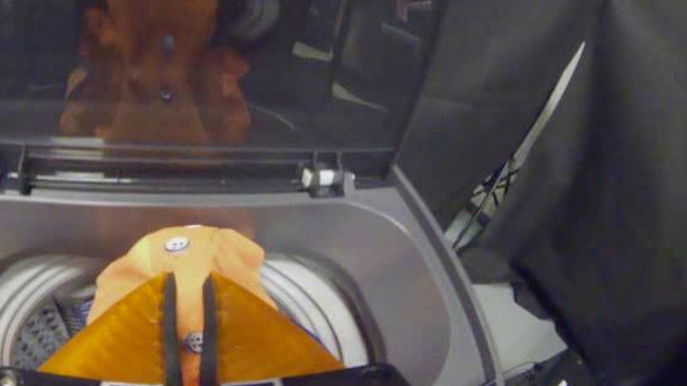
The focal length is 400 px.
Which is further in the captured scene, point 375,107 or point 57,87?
point 375,107

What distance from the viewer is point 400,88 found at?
0.931ft

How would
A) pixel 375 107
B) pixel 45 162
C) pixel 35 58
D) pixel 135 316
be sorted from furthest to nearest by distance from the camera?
pixel 375 107, pixel 45 162, pixel 35 58, pixel 135 316

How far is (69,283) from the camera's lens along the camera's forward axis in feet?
0.763

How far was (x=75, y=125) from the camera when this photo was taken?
0.200 m

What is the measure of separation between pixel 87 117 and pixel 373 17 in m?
0.195

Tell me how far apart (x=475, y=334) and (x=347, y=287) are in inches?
4.74

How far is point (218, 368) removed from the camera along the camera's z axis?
86 millimetres

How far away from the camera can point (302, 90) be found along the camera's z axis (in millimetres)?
249

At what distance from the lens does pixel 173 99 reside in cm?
21.6

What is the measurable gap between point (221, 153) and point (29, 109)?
133 mm

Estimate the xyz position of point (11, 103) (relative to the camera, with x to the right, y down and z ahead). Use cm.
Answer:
(-19.2, -5.5, 16.8)

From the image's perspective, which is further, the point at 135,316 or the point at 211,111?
the point at 211,111

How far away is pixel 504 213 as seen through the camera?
3.493 feet

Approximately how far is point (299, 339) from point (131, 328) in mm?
47

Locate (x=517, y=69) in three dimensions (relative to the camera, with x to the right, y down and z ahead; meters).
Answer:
(0.343, -0.229, 0.660)

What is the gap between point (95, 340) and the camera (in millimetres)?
86
